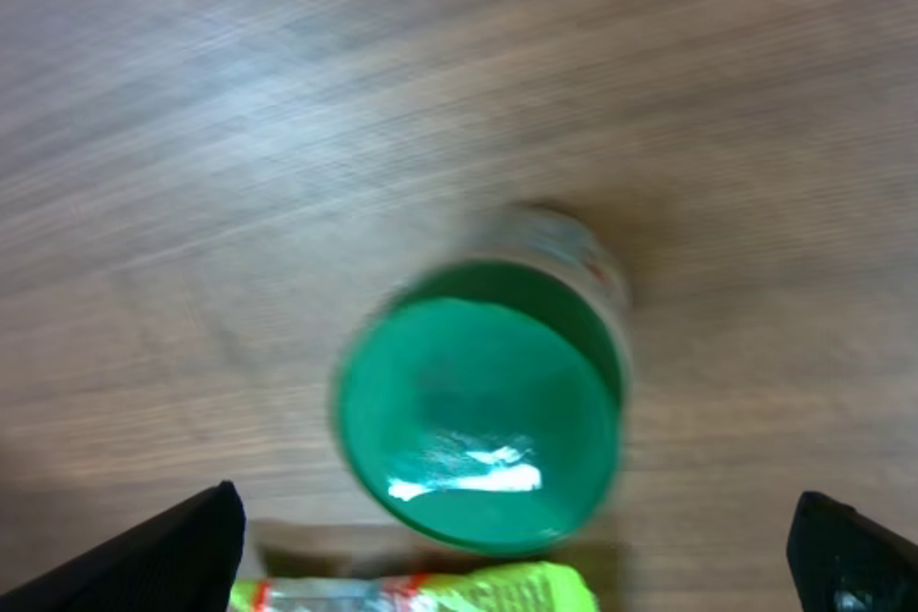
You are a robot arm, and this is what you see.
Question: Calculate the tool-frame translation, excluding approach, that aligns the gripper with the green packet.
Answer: 6 mm to the right, 131 mm down

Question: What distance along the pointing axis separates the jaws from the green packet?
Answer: 90 mm

